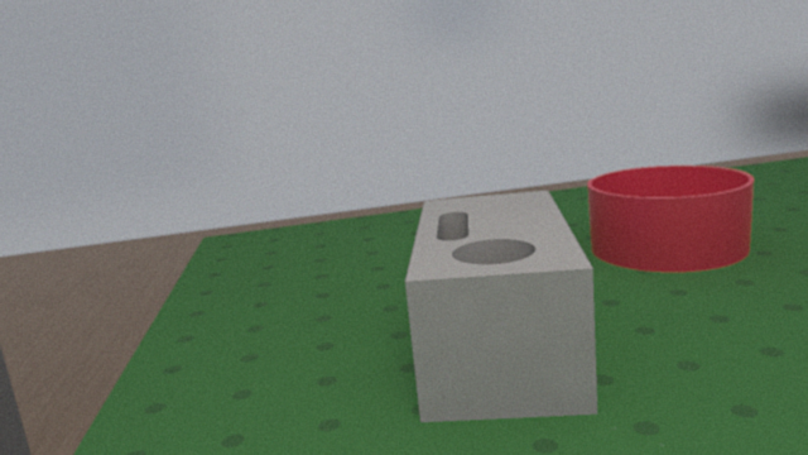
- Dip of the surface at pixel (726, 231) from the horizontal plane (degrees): 89
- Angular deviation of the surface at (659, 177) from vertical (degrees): 1
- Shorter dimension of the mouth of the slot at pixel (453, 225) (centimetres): 2
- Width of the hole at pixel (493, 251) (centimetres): 5
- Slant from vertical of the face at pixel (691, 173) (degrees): 1
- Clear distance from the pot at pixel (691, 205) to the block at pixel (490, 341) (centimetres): 7
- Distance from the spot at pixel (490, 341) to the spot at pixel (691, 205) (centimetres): 25
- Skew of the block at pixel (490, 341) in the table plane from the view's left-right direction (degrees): 85
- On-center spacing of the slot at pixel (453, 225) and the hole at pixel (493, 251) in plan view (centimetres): 6
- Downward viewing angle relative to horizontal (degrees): 15
